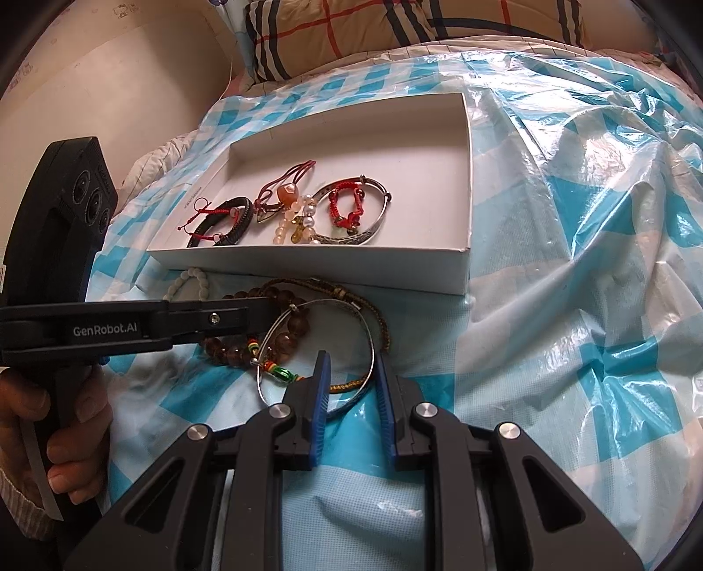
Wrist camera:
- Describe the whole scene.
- A shallow white box with several bracelets in it sits on a shiny checked plastic sheet, with more bracelets and a bangle lying in front of it. Black gripper jaws reach in from the bottom edge, and a hand holds a black device on the left. Plaid pillows and a pale wall are visible in the background.
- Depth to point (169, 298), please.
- 20.6 cm
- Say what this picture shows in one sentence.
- A black gripper is at a silver-coloured bangle among other bracelets, in front of a shallow white box holding more jewellery on a plastic-covered bed.
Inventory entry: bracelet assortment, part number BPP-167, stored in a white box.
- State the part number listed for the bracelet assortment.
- The part number is BPP-167.
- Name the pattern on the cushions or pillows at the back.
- Tan plaid with dark and red stripes
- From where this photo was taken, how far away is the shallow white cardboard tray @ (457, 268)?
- 10.8 cm
